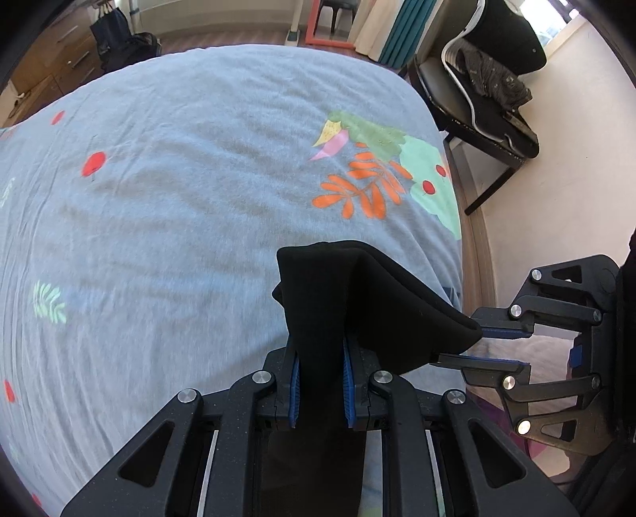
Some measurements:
1. Estimate the distance between the camera and the surface at (235, 220). [inches] Just the number.
10.4
2. What distance separates the surface at (340, 124) from the surface at (223, 128) (inches)? Just the number.
6.9
3. The surface at (340, 124) nearer to the lens than the surface at (211, 182)?
nope
4. How far off is the surface at (223, 128) from whoever took this picture (inches)? Just the number.
11.4
5. Any idea how far the surface at (211, 182) is from the surface at (431, 180) (inches)? Just the number.
12.8
6. Quick one: depth of the surface at (449, 278) (inches)? Just the number.
12.2
7. So how far away from us is the surface at (431, 180) in this picture (inches)? Just the number.
13.6
